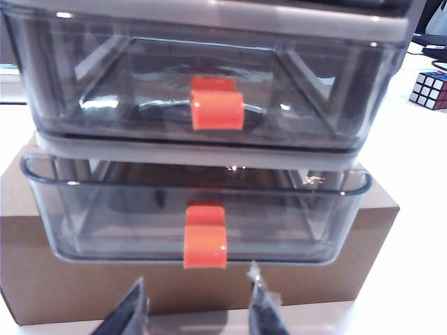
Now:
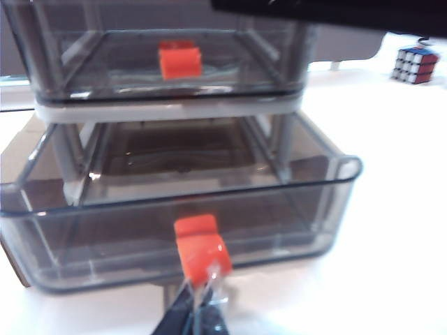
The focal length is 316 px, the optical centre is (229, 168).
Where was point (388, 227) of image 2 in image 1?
[424, 276]
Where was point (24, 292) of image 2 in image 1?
[17, 328]
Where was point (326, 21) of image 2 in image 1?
moved
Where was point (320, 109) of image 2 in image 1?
hidden
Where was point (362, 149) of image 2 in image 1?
[389, 178]
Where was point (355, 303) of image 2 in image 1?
out of view
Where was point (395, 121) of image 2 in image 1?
[421, 148]
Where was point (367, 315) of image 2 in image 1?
out of view
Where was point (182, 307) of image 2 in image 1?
on the gripper
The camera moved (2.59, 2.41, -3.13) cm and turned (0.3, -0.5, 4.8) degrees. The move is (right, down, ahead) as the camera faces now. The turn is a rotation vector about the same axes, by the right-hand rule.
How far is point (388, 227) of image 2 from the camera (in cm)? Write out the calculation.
Match in image 1: (424, 276)
Lens distortion: small
Without the rotation = (424, 276) rotated by (-0.3, 0.5, -4.8) degrees = (437, 262)
Disparity in x = 437 - 388 = 49 px
Pixels from centre = 437 - 229 = 208 px
Depth = (focal length * move right - pixels from centre * move ahead) / disparity = (316 * 2.59 - 208 * (-3.13)) / 49 = (818.44 - (-651.04)) / 49 = 1469.48 / 49 = 30.0 cm
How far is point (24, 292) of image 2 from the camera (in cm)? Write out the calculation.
Match in image 1: (17, 328)
Lens distortion: small
Without the rotation = (17, 328) rotated by (-0.3, 0.5, -4.8) degrees = (35, 346)
Disparity in y = 346 - 292 = 54 px
Pixels from centre = 346 - 168 = 178 px
Depth = (focal length * move down - pixels from centre * move ahead) / disparity = (316 * 2.41 - 178 * (-3.13)) / 54 = (761.56 - (-557.14)) / 54 = 1318.7 / 54 = 24.4 cm
